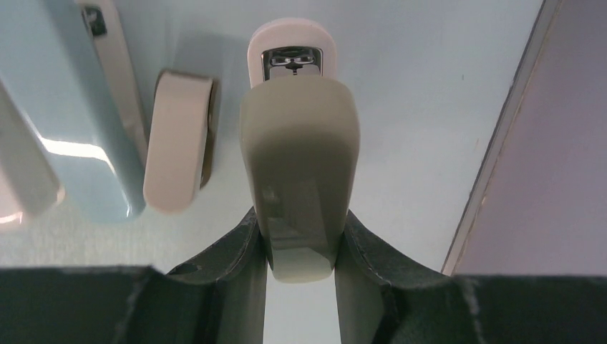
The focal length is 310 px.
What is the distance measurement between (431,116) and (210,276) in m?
0.167

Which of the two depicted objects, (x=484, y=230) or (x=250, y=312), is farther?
(x=484, y=230)

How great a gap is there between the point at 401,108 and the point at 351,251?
118mm

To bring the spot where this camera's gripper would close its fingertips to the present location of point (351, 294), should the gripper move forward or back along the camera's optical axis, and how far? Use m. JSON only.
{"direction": "back", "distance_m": 0.054}

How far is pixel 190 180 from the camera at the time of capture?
138 millimetres

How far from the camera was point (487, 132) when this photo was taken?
0.199 meters

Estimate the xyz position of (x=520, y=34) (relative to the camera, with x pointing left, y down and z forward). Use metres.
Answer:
(-0.126, -0.081, 0.180)

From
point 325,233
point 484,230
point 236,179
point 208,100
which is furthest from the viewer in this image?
point 484,230

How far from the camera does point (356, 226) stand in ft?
0.355

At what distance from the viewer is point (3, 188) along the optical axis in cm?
13.2

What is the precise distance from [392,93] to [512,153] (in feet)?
0.340

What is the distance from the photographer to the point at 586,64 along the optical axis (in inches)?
7.52

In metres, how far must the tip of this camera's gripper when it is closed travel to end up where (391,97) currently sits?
0.086

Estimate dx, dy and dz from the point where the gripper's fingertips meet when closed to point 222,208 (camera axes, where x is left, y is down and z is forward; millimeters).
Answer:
(50, 5, 41)

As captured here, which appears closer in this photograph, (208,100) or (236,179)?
(208,100)

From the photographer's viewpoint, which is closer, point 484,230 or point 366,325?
point 366,325

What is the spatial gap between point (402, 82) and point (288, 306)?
0.171 metres

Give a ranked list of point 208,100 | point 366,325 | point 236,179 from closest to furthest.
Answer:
point 366,325, point 208,100, point 236,179

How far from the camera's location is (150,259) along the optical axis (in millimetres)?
196

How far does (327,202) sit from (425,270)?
29 mm

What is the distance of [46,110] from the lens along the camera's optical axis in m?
0.116

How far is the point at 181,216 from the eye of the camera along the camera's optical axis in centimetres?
18.8

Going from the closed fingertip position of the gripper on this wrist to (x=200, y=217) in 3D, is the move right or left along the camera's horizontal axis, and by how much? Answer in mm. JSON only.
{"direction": "left", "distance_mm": 64}

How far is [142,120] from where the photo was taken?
16.2cm

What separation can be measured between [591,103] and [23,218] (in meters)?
0.315

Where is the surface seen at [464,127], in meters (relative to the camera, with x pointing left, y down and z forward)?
(-0.101, -0.028, 0.195)

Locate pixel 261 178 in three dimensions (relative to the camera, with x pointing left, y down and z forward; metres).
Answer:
(0.010, 0.001, 0.073)
